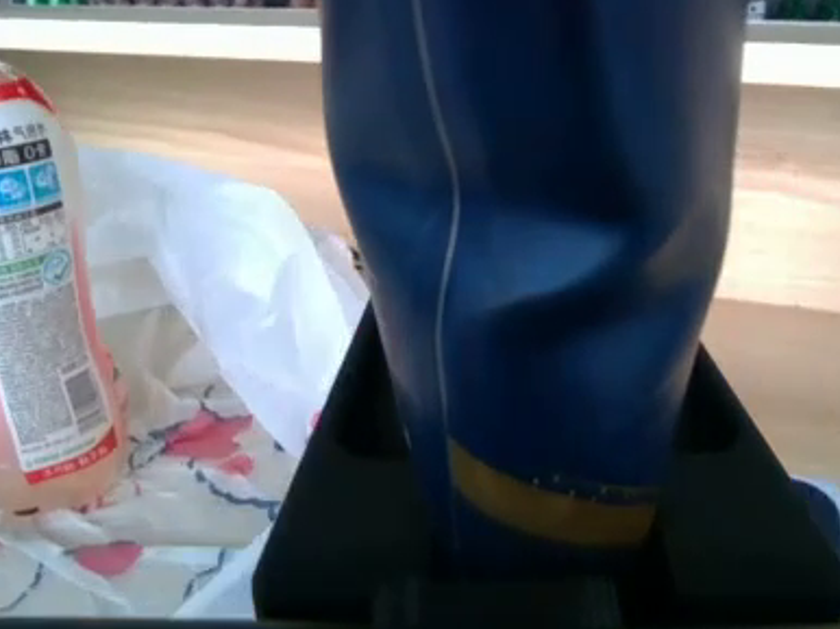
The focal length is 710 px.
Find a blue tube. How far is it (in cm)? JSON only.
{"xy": [536, 3], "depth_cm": 4.5}
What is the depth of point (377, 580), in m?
0.07
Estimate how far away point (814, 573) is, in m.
0.07
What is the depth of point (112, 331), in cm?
33.5
